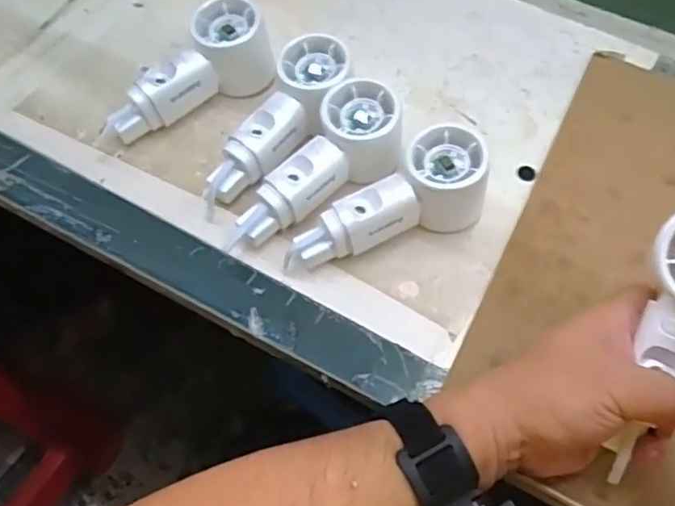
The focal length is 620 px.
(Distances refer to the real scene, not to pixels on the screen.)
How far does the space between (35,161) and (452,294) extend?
1.122 feet

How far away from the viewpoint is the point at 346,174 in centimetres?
46.0

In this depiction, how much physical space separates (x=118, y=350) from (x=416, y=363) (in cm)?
97.2

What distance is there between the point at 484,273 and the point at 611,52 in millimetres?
269

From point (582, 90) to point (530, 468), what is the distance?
1.109 feet

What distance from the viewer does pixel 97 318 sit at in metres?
1.174

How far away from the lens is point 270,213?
439 mm

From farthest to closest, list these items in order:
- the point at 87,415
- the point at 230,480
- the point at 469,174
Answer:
the point at 87,415, the point at 469,174, the point at 230,480

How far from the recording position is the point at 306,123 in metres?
0.476

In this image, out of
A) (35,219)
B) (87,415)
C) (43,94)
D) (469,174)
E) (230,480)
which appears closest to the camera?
(230,480)

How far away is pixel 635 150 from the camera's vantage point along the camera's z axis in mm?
486

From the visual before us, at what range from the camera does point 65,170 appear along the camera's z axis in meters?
0.495

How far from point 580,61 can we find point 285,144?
28.2 cm

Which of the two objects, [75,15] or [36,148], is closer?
[36,148]

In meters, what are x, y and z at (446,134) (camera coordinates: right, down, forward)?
(0.077, -0.083, 0.434)

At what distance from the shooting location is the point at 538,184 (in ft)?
1.560

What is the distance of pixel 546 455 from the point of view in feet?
1.050

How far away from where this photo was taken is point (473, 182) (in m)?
0.418

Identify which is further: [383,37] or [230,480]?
[383,37]

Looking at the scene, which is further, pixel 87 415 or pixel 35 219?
pixel 87 415

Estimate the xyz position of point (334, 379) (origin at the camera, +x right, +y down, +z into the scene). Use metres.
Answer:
(-0.001, 0.083, 0.405)

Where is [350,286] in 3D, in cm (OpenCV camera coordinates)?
(1.0, 2.4, 43.8)

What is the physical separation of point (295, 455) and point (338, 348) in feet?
0.353
